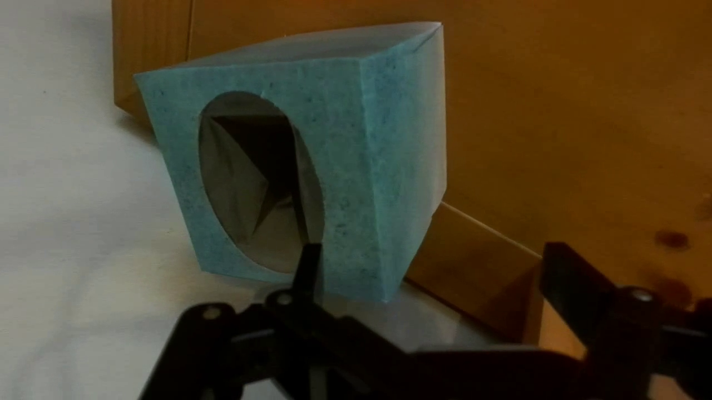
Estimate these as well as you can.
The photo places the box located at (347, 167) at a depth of 16 cm.
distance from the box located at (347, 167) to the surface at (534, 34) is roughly 15 cm
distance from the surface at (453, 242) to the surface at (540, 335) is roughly 10 cm
